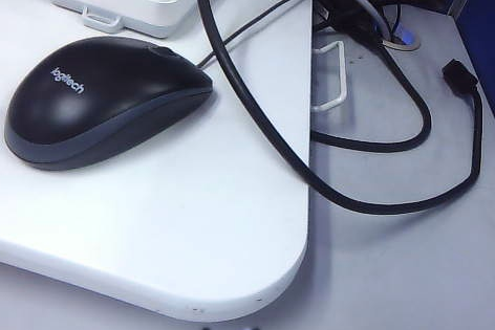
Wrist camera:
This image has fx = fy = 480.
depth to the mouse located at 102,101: 21.6 centimeters
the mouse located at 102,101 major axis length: 9.5 centimeters
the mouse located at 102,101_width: 6.0 centimeters
